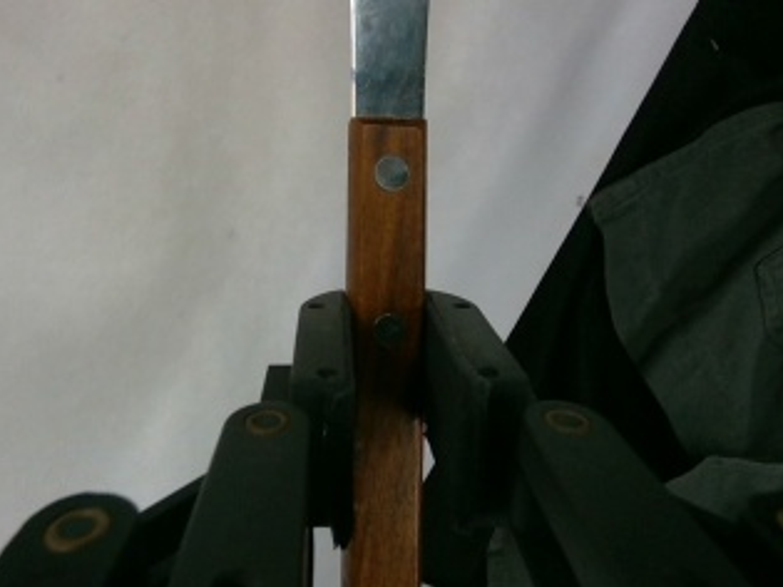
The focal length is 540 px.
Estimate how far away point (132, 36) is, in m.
0.136
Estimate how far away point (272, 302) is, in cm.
15.3
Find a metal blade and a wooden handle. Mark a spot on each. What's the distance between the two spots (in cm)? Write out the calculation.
Metal blade: pixel (396, 31), depth: about 8.0 cm
Wooden handle: pixel (386, 143), depth: about 7.9 cm
Gap across the image: about 1.7 cm
Depth gap = 8.0 - 7.9 = 0.1 cm
Total distance = sqrt(gap across the image^2 + depth gap^2) = sqrt(1.7^2 + 0.1^2) = 1.7 cm
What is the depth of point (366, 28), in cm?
8.1
